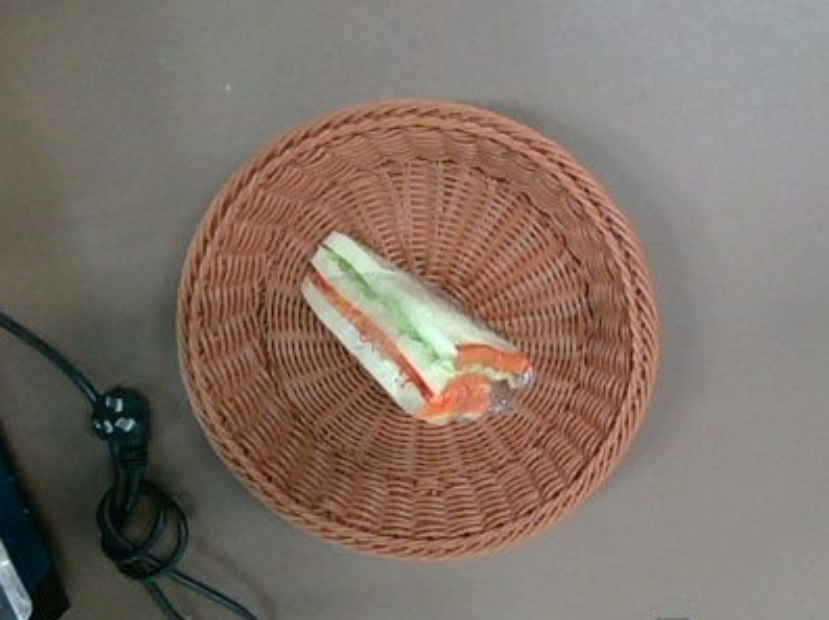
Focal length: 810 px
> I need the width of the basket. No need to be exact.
290 millimeters.
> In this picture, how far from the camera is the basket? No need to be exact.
511 millimeters.
